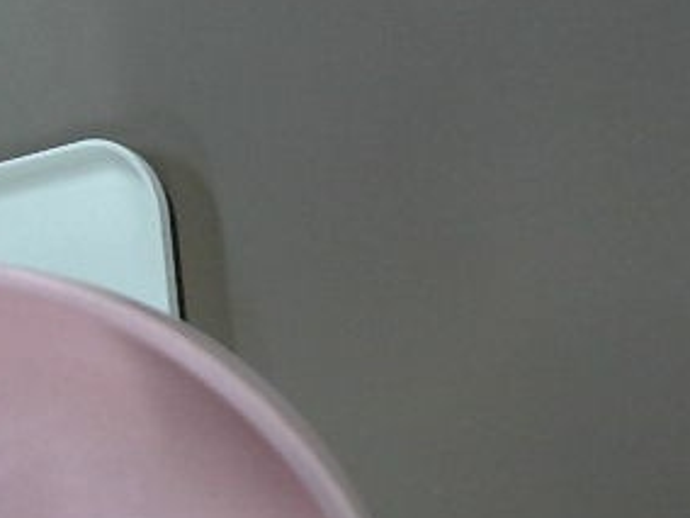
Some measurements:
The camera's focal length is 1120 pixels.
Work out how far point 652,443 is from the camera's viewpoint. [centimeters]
The distance from the camera to point 652,443 is 34.1 cm.

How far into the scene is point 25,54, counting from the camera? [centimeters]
The depth of point 25,54 is 47.0 cm.

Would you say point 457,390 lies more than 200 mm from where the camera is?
yes

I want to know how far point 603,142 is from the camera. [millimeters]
The estimated depth of point 603,142 from the camera is 347 mm.

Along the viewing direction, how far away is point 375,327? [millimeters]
Along the camera's viewing axis, point 375,327 is 387 mm out.

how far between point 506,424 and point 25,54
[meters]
The vector from point 506,424 to point 25,54 has a length of 0.256 m.

